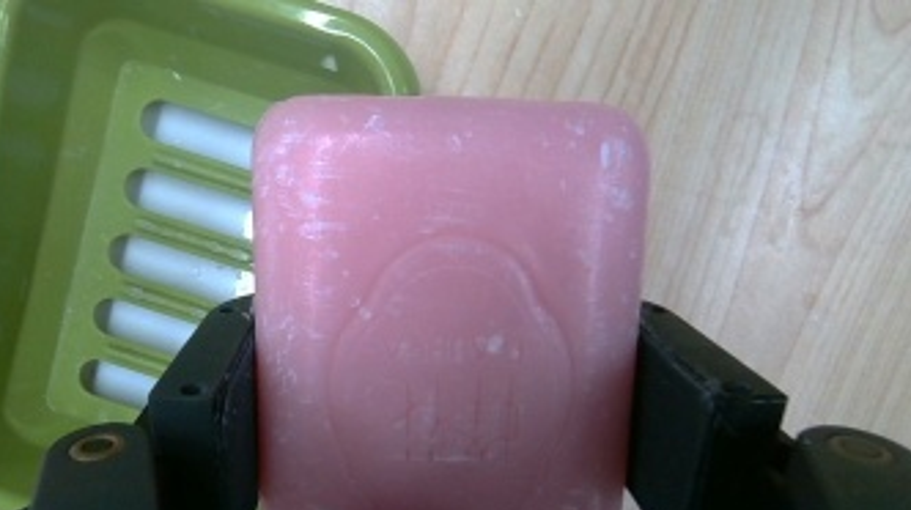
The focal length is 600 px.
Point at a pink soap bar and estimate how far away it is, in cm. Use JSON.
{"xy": [451, 209], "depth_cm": 6.2}
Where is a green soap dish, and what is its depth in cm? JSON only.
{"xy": [100, 242], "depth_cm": 14.3}
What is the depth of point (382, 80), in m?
0.114
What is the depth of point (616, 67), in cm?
14.7
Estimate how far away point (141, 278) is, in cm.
14.5
